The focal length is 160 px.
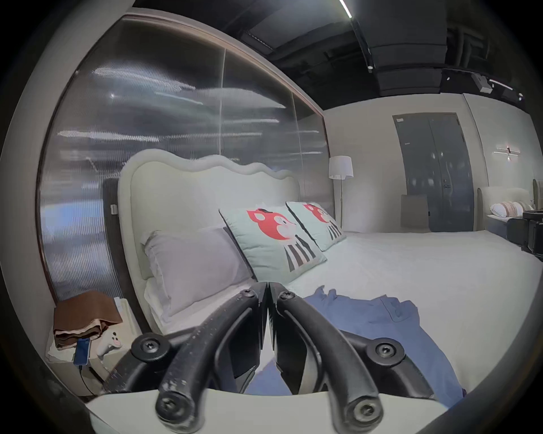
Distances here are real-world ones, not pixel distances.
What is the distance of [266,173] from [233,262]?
909 millimetres

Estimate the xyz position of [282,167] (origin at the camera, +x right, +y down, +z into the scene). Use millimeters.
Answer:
(102, -499, 1586)

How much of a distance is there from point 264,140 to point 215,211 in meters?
0.870

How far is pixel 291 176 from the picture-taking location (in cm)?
160.6

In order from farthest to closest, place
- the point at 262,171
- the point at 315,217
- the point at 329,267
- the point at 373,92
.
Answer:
1. the point at 373,92
2. the point at 262,171
3. the point at 315,217
4. the point at 329,267

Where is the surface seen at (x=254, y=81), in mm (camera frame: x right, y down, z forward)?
(-190, -1451, 1316)

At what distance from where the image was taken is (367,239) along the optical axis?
3.494 feet

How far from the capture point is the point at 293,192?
158.5cm

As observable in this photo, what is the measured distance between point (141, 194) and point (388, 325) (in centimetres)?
99.9

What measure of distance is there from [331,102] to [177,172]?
3.401 m

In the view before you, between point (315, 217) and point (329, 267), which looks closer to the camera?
point (329, 267)

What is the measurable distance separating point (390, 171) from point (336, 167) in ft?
3.698

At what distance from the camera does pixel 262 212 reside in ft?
2.376

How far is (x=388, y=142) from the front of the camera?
84.53 inches

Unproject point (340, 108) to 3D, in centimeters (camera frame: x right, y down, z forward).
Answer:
(138.0, -219.5, 258.1)

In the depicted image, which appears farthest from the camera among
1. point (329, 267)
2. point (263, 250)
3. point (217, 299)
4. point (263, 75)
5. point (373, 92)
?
point (373, 92)

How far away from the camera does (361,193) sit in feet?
8.393

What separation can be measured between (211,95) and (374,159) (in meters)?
2.684

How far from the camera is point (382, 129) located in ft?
7.089

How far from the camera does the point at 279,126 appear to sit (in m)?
1.612

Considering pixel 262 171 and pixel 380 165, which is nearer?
pixel 262 171

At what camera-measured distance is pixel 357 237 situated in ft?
3.743

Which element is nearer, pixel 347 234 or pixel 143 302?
pixel 143 302
